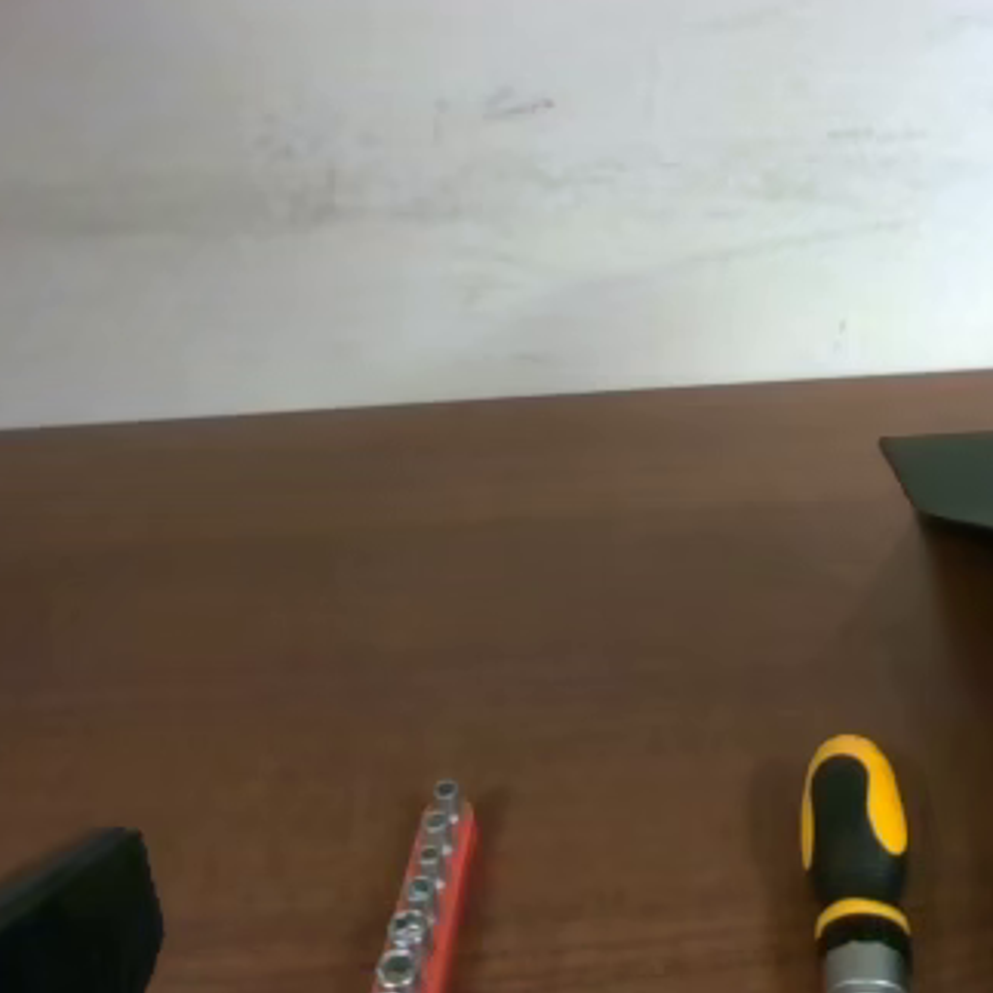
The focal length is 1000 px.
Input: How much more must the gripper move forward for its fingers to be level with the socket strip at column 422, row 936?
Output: Around 11.9 centimetres forward.
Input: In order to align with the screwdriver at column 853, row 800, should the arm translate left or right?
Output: Should be right.
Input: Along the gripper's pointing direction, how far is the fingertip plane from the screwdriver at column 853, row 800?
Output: Roughly 15.3 centimetres ahead of the tips.
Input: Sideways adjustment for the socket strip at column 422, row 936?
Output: 5.6 centimetres left.
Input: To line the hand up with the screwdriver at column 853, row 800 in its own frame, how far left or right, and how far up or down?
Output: You'd move 6.4 centimetres right and 12.7 centimetres down.
